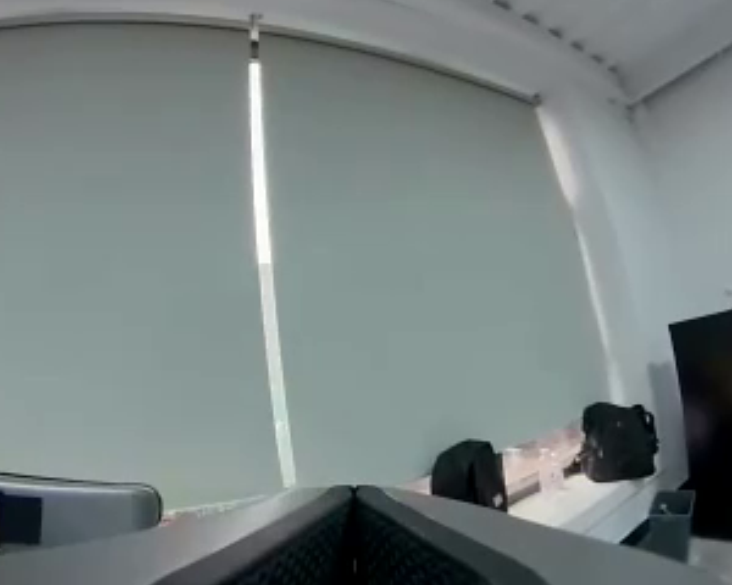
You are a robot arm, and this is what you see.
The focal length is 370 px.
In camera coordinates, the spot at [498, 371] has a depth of 1460 mm.
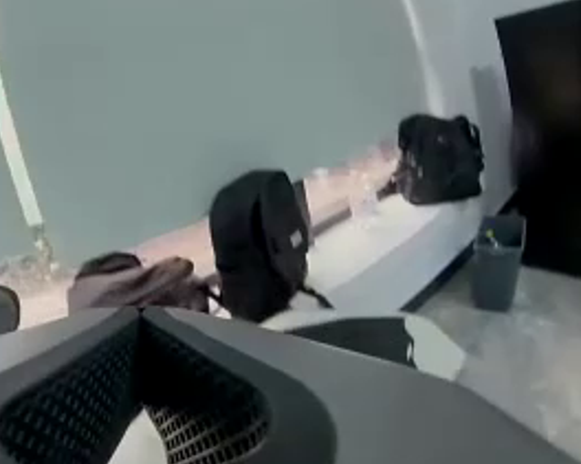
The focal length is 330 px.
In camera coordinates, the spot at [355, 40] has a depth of 1249 mm.
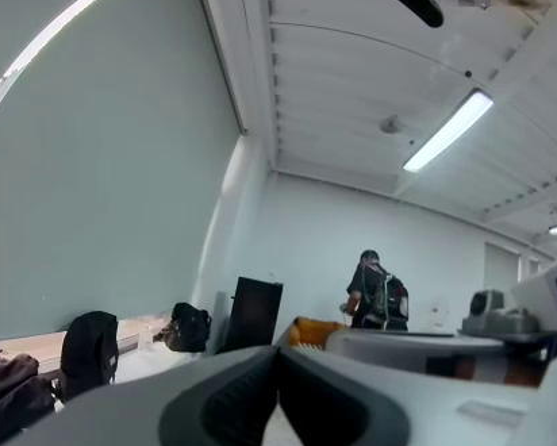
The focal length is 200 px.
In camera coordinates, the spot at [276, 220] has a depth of 2974 mm.
